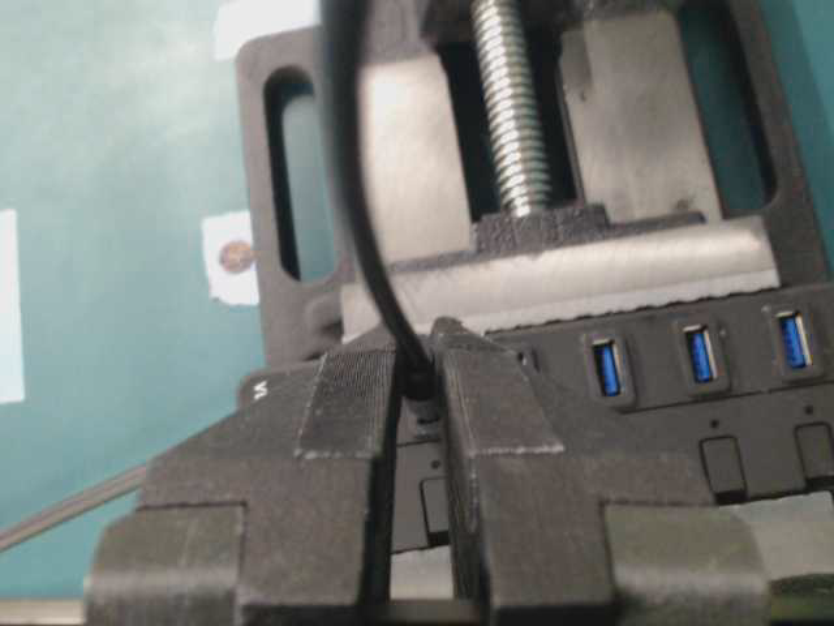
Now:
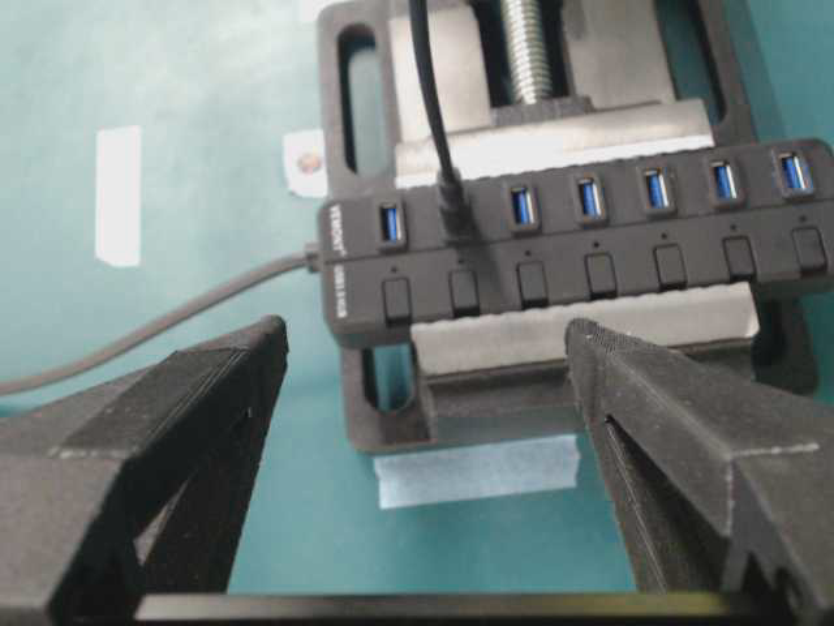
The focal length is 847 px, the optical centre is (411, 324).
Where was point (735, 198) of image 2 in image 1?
[811, 366]
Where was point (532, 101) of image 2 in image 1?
[526, 208]
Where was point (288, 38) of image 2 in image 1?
[202, 83]
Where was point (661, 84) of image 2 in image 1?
[695, 166]
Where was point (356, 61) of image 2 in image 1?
[291, 113]
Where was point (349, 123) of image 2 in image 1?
[286, 203]
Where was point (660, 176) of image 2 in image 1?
[705, 333]
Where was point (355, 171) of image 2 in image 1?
[295, 274]
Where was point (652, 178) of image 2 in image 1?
[694, 335]
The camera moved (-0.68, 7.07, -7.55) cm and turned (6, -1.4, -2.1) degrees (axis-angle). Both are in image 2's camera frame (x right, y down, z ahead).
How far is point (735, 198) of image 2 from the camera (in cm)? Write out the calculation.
In image 1: (811, 366)
Lens distortion: small
With the camera's turn undone = (811, 366) rotated by (-6, 1.4, 2.1) degrees = (838, 472)
Parallax in y = 472 - 198 = 274 px
Pixels from centre = 472 - 324 = 148 px
Depth = (focal length * move down - pixels from centre * move ahead) / parallax = (847 * 7.07 - 148 * (-7.55)) / 274 = (5988.29 - (-1117.4)) / 274 = 7105.69 / 274 = 25.9 cm
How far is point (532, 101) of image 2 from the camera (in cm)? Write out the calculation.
In image 1: (526, 208)
Lens distortion: small
With the camera's turn undone = (526, 208) rotated by (-6, 1.4, 2.1) degrees = (549, 302)
Parallax in y = 302 - 101 = 201 px
Pixels from centre = 302 - 324 = -22 px
Depth = (focal length * move down - pixels from centre * move ahead) / parallax = (847 * 7.07 - (-22) * (-7.55)) / 201 = (5988.29 - 166.1) / 201 = 5822.19 / 201 = 29.0 cm
